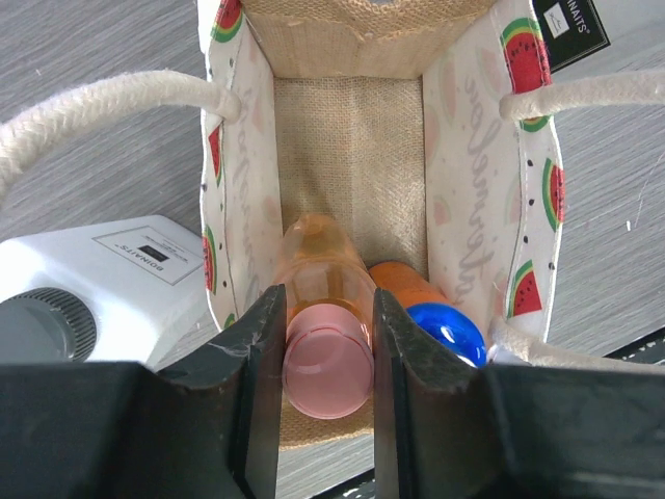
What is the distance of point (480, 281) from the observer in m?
0.238

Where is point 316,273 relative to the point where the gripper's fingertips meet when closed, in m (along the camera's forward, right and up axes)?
(0.018, -0.004, 0.008)

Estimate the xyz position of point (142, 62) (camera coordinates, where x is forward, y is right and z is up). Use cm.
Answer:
(30.1, -14.2, 14.1)

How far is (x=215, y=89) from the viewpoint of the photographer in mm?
156

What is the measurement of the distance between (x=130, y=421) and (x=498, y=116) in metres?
0.222

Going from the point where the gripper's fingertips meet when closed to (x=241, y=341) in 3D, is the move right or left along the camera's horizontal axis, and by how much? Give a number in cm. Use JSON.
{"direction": "left", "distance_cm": 1.9}

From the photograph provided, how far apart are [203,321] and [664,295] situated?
1.271ft

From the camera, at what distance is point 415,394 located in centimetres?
6.5

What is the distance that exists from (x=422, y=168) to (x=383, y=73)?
0.079m

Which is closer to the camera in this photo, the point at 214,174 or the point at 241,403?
the point at 241,403

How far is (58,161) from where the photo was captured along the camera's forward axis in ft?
1.017

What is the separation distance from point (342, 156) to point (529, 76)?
0.526 ft

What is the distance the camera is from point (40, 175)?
311 millimetres

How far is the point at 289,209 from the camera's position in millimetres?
320

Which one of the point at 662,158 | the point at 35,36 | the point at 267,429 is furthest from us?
the point at 662,158

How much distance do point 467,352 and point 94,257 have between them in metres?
0.181

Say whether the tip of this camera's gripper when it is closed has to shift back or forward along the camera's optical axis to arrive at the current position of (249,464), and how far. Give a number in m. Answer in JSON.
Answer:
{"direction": "back", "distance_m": 0.068}

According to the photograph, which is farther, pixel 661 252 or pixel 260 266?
pixel 661 252

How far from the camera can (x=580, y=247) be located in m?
0.332

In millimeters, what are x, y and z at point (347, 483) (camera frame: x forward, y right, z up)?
(361, 13, -208)

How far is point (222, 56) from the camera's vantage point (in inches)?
6.65

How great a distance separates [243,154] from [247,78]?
38 millimetres

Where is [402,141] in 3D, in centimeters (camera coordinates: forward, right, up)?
(31.5, 5.4, 8.5)

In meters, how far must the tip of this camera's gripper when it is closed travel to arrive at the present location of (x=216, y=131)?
0.086

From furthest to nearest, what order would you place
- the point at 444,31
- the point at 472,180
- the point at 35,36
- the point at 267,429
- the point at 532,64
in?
the point at 35,36
the point at 472,180
the point at 444,31
the point at 532,64
the point at 267,429

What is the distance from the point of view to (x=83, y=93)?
0.099 m

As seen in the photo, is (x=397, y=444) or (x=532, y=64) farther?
(x=532, y=64)
